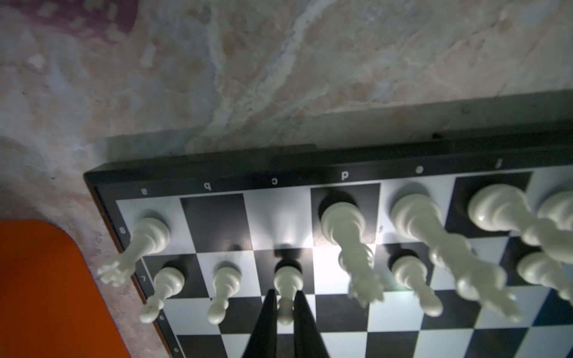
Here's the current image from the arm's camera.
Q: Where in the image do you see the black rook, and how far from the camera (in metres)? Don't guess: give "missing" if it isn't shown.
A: missing
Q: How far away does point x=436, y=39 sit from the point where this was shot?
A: I'd say 0.084 m.
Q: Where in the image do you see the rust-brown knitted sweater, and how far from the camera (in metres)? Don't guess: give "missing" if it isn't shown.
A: missing
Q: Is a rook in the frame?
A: yes
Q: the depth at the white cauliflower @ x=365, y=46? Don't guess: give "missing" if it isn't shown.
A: missing
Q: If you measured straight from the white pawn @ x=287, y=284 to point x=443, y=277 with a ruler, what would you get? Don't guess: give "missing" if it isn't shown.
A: Best guess: 0.084 m.
